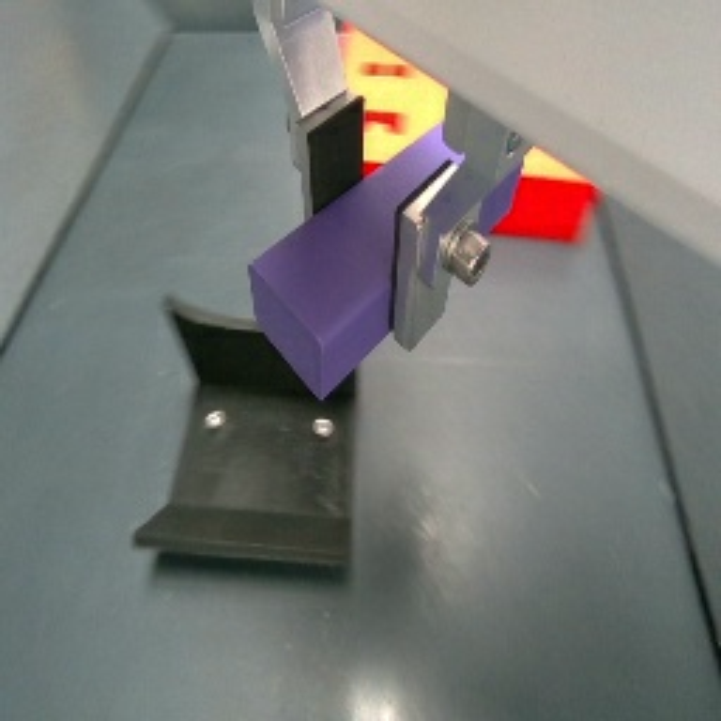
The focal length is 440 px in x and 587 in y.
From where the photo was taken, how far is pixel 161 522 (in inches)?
10.09

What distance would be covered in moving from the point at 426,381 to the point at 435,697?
0.504 feet

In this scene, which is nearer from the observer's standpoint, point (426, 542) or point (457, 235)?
point (457, 235)

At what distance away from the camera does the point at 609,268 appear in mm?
368

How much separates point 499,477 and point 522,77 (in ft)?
0.828

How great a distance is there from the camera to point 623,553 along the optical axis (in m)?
0.265

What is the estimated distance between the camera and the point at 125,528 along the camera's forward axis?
0.282 metres

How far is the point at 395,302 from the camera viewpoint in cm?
13.9

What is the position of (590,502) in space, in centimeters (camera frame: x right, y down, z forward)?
(15.2, 6.9, 28.0)

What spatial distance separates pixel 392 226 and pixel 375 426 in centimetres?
17.5

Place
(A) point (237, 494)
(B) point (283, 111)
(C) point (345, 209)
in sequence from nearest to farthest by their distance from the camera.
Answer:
(C) point (345, 209)
(A) point (237, 494)
(B) point (283, 111)

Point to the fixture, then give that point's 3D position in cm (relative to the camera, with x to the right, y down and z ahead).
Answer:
(260,466), at (-6.1, 5.3, 29.2)

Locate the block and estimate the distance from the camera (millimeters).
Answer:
(345,280), 135 millimeters

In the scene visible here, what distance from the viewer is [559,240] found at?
0.383m

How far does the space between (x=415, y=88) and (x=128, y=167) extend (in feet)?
0.979

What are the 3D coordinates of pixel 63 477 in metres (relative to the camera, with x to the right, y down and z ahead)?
(-0.198, 0.060, 0.299)

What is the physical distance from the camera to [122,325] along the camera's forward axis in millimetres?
358

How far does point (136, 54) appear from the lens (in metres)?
0.529

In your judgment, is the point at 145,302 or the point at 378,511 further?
the point at 145,302
